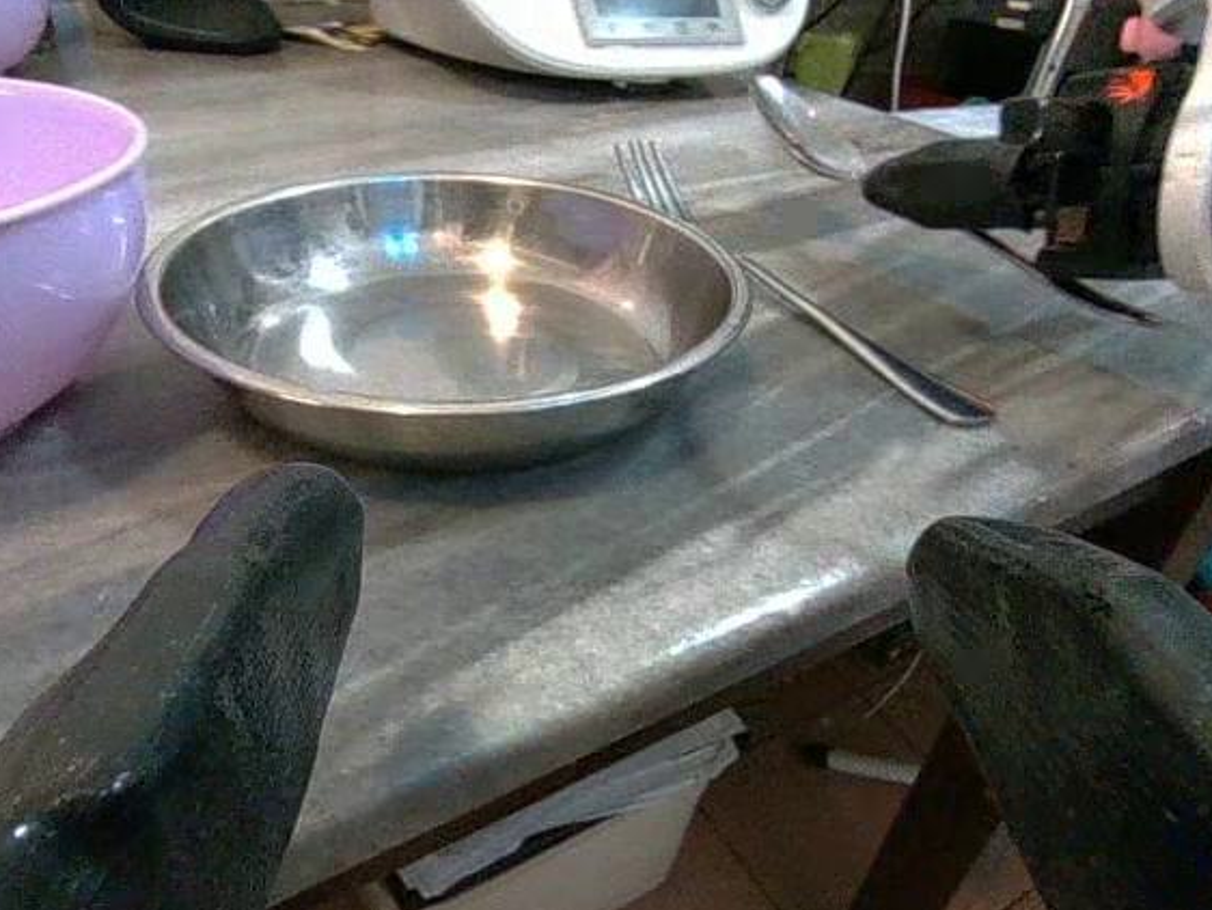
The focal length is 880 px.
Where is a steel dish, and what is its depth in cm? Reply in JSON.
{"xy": [443, 307], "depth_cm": 26.4}
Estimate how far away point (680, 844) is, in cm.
82.6
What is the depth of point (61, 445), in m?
0.202
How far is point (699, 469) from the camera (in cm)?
21.5
